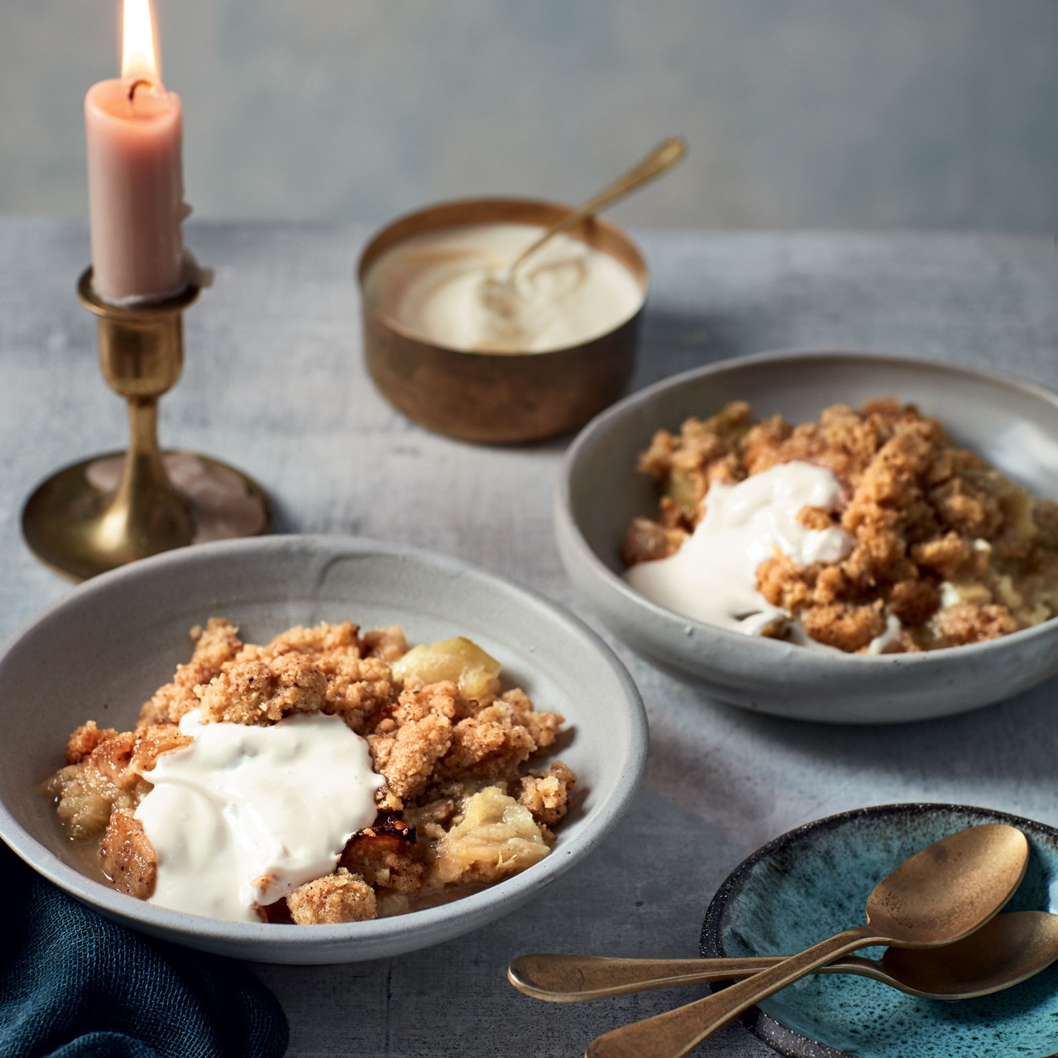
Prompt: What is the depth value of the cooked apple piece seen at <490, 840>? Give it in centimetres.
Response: 51.8

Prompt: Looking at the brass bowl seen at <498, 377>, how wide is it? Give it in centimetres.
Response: 9.2

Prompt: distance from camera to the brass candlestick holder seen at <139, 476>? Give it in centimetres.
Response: 65.7

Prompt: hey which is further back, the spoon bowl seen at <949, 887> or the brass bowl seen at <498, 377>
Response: brass bowl

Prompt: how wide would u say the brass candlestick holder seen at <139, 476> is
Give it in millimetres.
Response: 83

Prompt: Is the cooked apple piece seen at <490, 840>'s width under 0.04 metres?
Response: yep

